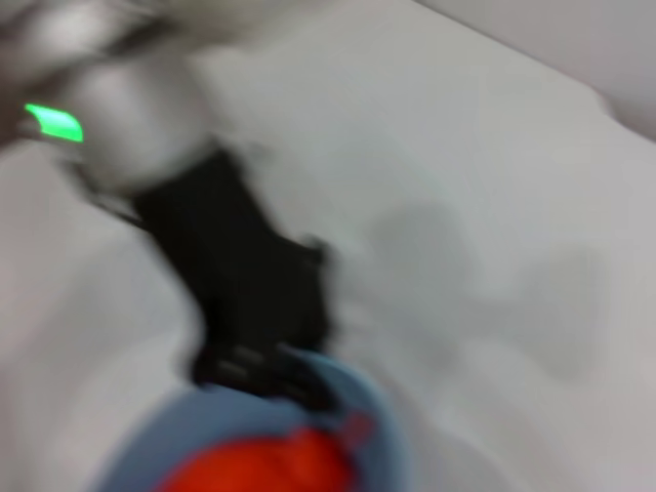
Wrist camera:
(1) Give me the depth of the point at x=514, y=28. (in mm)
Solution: 575 millimetres
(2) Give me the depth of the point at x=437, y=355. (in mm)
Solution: 376 millimetres
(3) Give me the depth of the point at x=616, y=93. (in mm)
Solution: 505 millimetres
